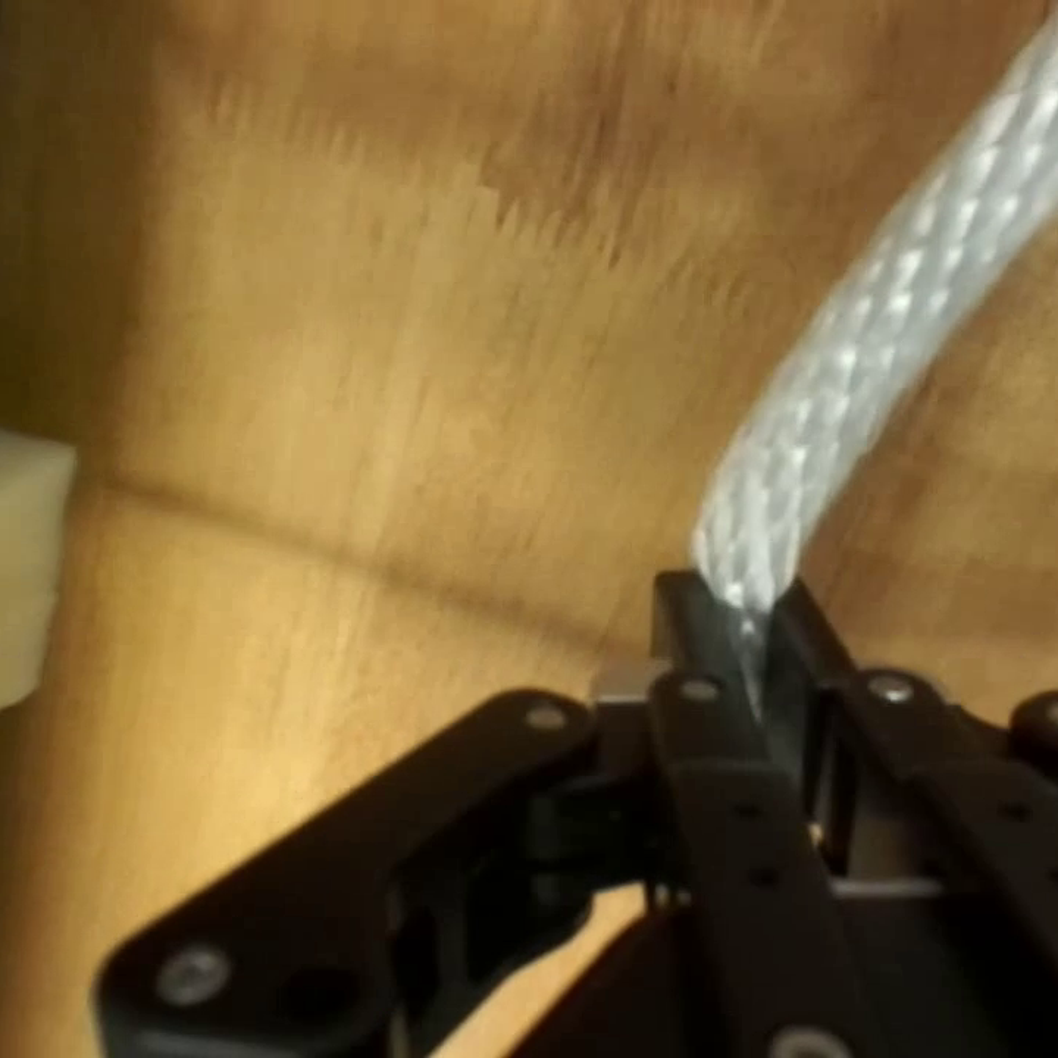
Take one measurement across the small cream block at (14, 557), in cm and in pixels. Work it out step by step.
Physical size ≈ 5.3 cm
Edges: (5, 709), (23, 435)
Size in pixels = sqrt((23 - 5)^2 + (709 - 435)^2) = 275 px
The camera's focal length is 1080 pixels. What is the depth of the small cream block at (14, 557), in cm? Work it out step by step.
Distance = focal length * physical size / size in pixels = 1080 * 5.3 / 275 = 20.8 cm
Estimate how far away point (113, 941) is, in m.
0.24
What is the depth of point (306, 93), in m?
0.17
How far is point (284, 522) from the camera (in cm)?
19.5
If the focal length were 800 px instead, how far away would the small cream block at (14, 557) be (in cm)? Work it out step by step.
Distance = focal length * physical size / size in pixels = 800 * 5.3 / 275 = 15.4 cm
